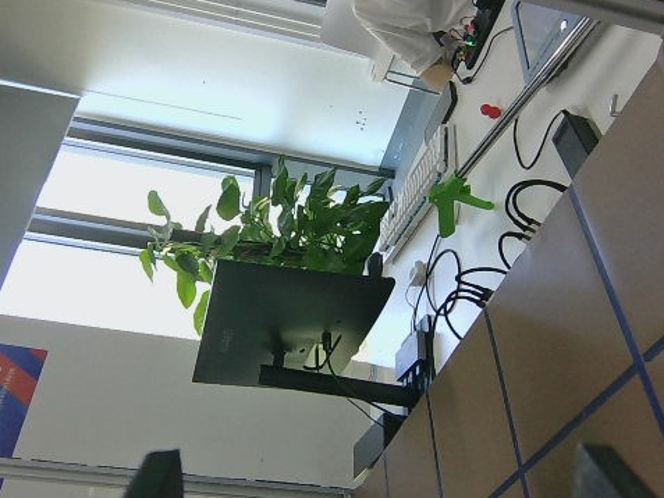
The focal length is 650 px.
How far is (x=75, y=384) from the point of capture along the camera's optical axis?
104.19 inches

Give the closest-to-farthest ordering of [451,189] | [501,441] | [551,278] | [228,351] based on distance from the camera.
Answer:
1. [551,278]
2. [501,441]
3. [451,189]
4. [228,351]

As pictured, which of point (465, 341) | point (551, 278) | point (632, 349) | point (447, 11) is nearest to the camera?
point (632, 349)

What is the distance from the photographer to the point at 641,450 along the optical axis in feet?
1.89

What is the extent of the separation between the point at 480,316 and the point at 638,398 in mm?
348

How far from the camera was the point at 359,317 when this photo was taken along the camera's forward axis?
1225 millimetres

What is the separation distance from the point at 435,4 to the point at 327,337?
35.65 inches

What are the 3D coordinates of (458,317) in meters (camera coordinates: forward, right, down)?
(1.135, 0.221, 0.120)

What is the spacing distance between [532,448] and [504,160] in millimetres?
507

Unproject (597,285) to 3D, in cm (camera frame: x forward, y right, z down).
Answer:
(67.1, 27.4, 3.8)

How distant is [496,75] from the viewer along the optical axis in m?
1.17

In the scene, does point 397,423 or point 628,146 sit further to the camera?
point 397,423

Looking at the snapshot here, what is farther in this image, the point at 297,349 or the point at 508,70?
the point at 297,349

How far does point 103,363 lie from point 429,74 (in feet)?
6.01

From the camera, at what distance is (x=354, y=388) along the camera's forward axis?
1277mm

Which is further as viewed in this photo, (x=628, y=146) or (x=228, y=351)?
(x=228, y=351)

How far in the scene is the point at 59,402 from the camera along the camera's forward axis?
258.0 centimetres

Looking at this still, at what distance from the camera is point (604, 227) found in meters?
0.67

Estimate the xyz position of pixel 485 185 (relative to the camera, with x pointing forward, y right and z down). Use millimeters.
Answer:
(1144, 270, -112)

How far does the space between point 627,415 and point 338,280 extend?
59.9cm

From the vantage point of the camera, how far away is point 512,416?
31.62 inches

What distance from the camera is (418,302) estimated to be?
1.41 metres

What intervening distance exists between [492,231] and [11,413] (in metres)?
2.17
